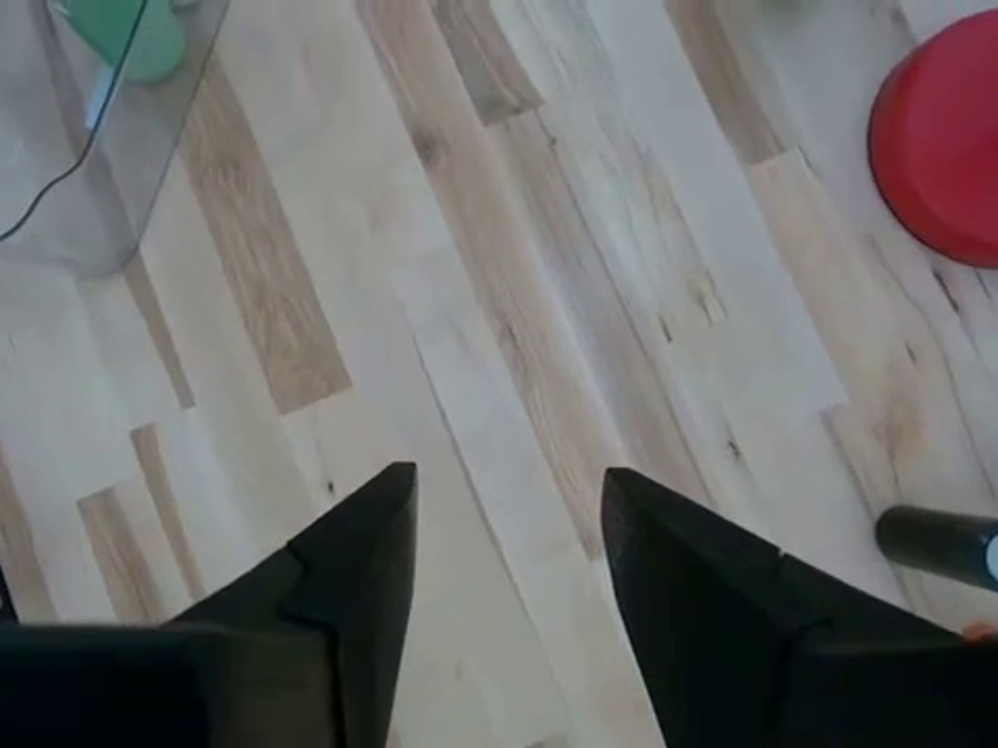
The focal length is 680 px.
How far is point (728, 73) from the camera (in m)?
0.410
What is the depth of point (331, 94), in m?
0.415
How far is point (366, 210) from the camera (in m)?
0.408
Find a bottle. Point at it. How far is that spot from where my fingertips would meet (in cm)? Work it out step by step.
Where the fingertips would meet: at (517, 492), depth ~ 10.9 cm
Bottle: at (982, 551), depth ~ 30.9 cm
Ahead = object depth - fingertip depth = 30.9 - 10.9 = 20.0 cm
Right of the fingertips ~ 23.5 cm
Down from the fingertips ~ 6.2 cm
Straight-line distance = sqrt(ahead**2 + right**2 + down**2) = sqrt(20.0**2 + 23.5**2 + 6.2**2) = 31.5 cm
